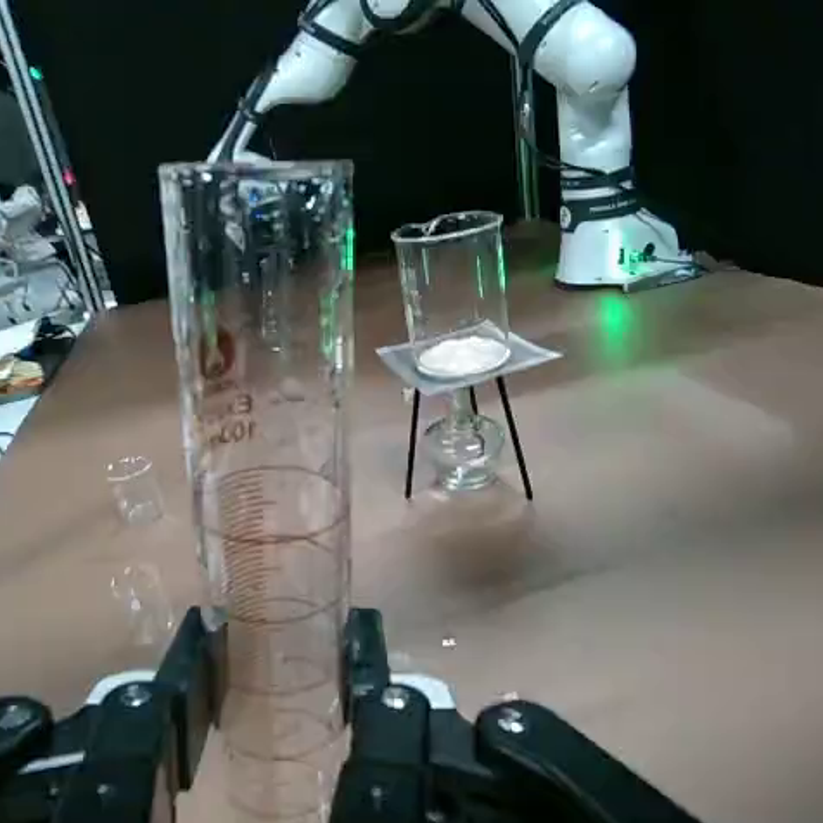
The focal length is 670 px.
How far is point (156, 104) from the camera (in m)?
1.497
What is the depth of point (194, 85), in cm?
149.0
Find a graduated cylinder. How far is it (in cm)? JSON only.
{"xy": [258, 433], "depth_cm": 12.0}
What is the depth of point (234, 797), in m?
0.150
